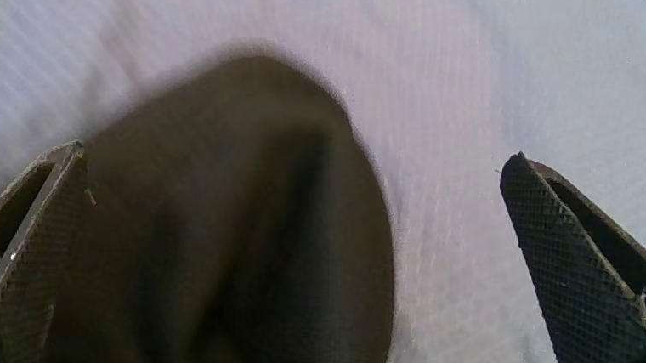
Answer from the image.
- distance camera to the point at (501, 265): 27 cm
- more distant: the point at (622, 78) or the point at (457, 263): the point at (622, 78)
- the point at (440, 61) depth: 31 cm
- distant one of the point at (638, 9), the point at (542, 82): the point at (638, 9)
